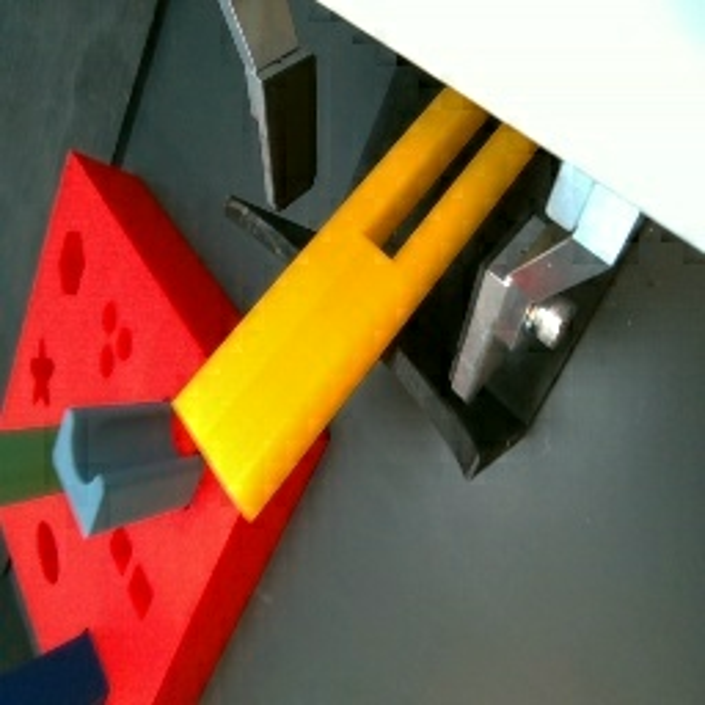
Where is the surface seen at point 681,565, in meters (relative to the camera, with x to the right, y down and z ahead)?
(0.119, 0.056, 0.150)

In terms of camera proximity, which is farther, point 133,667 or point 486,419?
point 133,667

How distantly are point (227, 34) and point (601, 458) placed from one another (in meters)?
0.281

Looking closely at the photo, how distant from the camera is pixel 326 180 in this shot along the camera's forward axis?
0.235 m

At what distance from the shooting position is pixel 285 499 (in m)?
0.229

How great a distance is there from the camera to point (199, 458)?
8.34 inches

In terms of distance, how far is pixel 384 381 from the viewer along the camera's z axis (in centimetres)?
21.4

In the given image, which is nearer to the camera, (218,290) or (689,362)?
(689,362)

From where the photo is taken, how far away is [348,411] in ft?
0.739

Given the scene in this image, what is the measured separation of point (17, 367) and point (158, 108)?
0.604 ft

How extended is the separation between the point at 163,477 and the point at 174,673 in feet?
0.326

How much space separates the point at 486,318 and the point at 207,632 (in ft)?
0.693

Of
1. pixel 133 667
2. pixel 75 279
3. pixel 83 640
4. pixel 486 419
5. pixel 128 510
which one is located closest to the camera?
pixel 486 419

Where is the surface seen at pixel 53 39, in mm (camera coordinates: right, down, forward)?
(-207, -169, 305)

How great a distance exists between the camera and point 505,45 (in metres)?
0.069

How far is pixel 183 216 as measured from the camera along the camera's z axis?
0.985 feet

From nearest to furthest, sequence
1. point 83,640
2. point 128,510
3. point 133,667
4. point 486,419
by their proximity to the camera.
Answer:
point 486,419 < point 128,510 < point 133,667 < point 83,640

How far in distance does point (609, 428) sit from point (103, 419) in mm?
213

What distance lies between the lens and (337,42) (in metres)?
0.232

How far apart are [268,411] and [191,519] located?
0.368ft

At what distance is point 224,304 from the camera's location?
26.5 cm

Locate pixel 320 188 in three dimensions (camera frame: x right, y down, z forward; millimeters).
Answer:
(-13, -69, 237)

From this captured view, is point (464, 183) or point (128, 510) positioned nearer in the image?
point (464, 183)
